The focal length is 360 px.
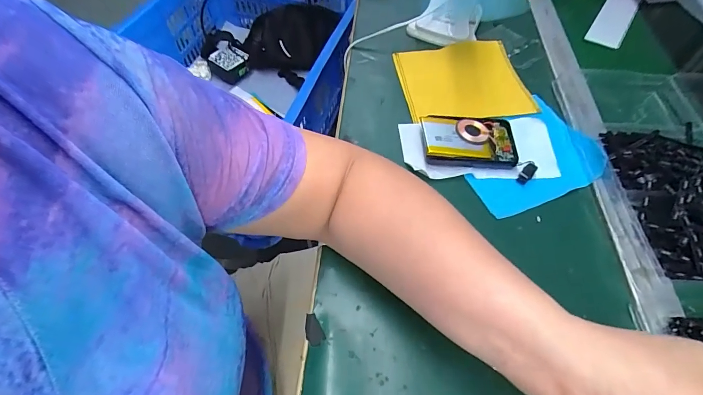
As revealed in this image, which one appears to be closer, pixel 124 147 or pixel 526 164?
pixel 124 147

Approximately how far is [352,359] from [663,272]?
0.311m

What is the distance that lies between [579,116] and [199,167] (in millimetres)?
461

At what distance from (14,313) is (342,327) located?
0.747ft

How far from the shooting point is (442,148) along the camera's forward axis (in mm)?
413

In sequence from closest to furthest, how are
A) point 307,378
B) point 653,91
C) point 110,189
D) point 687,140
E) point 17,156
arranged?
point 17,156, point 110,189, point 307,378, point 687,140, point 653,91

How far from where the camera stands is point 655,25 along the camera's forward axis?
2.157 ft

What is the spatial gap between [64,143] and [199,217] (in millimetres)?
85

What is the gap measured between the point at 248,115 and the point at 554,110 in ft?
1.391

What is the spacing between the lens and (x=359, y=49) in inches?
21.34

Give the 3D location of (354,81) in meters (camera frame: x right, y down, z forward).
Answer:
(0.005, -0.164, 0.505)

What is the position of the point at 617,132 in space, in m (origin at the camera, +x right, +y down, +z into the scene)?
(0.319, -0.078, 0.427)

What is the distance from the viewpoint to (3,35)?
146 millimetres

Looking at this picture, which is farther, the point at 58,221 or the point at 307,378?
the point at 307,378

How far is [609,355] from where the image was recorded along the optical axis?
0.186 metres

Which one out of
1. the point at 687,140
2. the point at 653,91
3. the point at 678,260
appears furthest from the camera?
the point at 653,91

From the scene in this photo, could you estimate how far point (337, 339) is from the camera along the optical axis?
12.27 inches

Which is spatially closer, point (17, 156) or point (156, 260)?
point (17, 156)

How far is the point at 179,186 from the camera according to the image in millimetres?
197

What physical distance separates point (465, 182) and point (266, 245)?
0.347 m

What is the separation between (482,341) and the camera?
0.225 metres

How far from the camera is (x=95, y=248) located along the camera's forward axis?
0.164m

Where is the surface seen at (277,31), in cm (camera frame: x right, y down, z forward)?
(-18.5, -41.4, 88.7)
